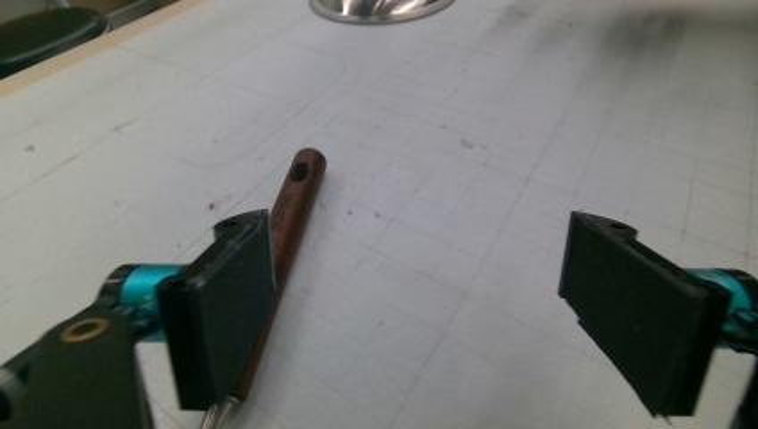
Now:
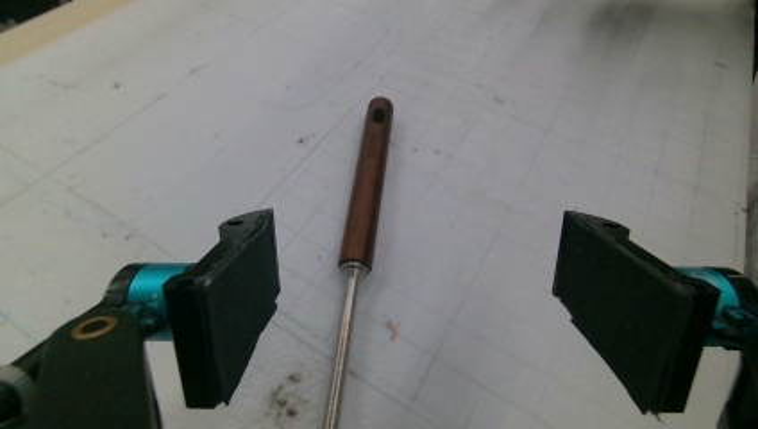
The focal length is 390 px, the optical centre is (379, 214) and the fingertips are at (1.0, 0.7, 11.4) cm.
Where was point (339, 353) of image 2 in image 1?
out of view
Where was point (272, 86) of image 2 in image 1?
[198, 141]
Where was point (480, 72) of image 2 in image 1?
[446, 111]
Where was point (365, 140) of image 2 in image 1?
[276, 204]
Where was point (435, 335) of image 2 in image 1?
out of view
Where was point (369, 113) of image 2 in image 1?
[290, 169]
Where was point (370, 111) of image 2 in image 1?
[292, 167]
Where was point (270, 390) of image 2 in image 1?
out of view
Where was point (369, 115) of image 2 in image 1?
[289, 172]
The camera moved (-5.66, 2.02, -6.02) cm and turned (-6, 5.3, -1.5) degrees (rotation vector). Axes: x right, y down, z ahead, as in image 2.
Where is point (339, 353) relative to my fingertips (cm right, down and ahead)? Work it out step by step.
In image 1: out of view, so can't triangulate
Depth by eye ~ 17.9 cm
Right of the camera = (x - centre x) * depth / focal length = (339 - 379) * 17.9 / 390 = -1.8 cm
Down from the camera = (y - centre y) * depth / focal length = (353 - 214) * 17.9 / 390 = 6.4 cm
From the fingertips = (right, down, depth) - fingertips = (-1.8, 6.4, 17.9) - (1.0, 0.7, 11.4) = (-2.8, 5.7, 6.5) cm
Would the fingertips close on that exact spot? no
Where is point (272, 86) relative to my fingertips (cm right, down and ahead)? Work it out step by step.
In image 1: (198, 141)
Lens distortion: small
With the camera's turn undone = (198, 141) rotated by (6, -5.3, 1.5) degrees = (149, 87)
Shift in x = 149 - 272 = -123 px
Pixels from centre = 149 - 379 = -230 px
Depth = (focal length * move right - pixels from centre * move ahead) / shift = (390 * (-5.66) - (-230) * (-6.02)) / (-123) = (-2207.4 - 1384.6) / (-123) = -3592 / (-123) = 29.2 cm
Right of the camera = (x - centre x) * depth / focal length = (272 - 379) * 29.2 / 390 = -8.0 cm
Down from the camera = (y - centre y) * depth / focal length = (86 - 214) * 29.2 / 390 = -9.6 cm
From the fingertips = (right, down, depth) - fingertips = (-8.0, -9.6, 29.2) - (1.0, 0.7, 11.4) = (-9.0, -10.3, 17.8) cm
Would the fingertips close on that exact spot? no
